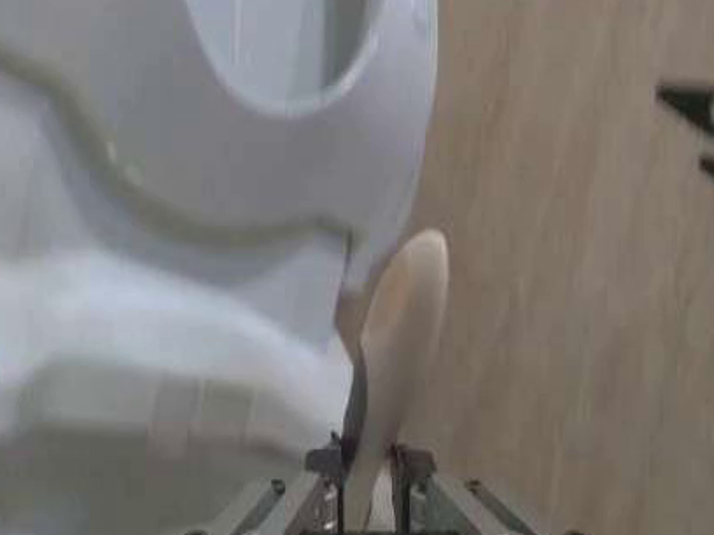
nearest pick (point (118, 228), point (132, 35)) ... point (132, 35)
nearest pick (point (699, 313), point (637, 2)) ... point (699, 313)
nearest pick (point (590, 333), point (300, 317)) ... point (300, 317)
